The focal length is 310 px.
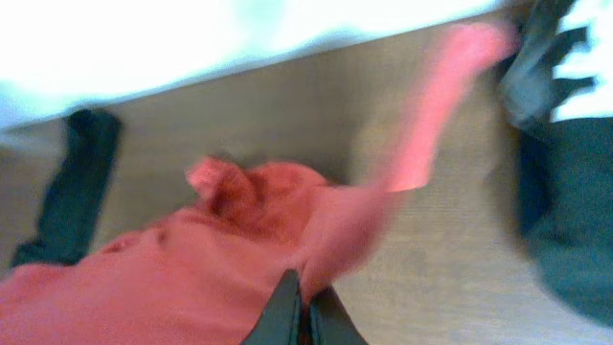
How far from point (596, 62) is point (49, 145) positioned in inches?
35.18

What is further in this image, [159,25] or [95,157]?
[95,157]

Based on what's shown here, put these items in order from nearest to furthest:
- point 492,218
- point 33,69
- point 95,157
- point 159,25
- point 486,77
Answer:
point 492,218 < point 486,77 < point 159,25 < point 33,69 < point 95,157

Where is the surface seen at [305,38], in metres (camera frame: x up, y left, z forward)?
(0.167, -0.002, 0.389)

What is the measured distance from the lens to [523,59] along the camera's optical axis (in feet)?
0.872

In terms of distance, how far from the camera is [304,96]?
409 mm

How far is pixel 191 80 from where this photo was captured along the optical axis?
1.656 ft

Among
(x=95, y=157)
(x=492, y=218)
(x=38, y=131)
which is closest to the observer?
(x=492, y=218)

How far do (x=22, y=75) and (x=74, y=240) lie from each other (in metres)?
0.285

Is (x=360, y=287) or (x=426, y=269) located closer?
(x=426, y=269)

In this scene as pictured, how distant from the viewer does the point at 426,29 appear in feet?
1.154

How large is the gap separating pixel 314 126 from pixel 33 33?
36.8 cm

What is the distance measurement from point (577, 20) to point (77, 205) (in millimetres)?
715

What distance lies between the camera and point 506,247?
0.940 ft

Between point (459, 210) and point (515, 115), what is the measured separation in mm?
101

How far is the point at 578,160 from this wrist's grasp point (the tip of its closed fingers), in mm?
236

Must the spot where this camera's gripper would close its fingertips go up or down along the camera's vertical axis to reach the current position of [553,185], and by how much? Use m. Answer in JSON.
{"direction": "up", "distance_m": 0.025}

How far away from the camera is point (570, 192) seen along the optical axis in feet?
0.717

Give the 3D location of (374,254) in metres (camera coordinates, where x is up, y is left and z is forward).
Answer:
(-0.090, -0.076, 0.338)

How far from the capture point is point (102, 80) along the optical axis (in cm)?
50.7

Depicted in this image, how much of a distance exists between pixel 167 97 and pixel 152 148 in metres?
0.090

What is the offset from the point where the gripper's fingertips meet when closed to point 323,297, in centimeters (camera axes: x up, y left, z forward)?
(0.6, -0.5, -2.3)

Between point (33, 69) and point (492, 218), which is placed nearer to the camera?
point (492, 218)

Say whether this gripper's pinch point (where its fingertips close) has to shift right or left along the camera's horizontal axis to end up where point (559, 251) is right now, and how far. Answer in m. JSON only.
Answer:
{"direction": "right", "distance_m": 0.183}

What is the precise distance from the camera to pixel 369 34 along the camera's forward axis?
0.376 metres

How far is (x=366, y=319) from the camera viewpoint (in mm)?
330

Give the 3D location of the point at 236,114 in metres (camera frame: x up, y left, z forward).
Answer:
(0.084, 0.099, 0.455)
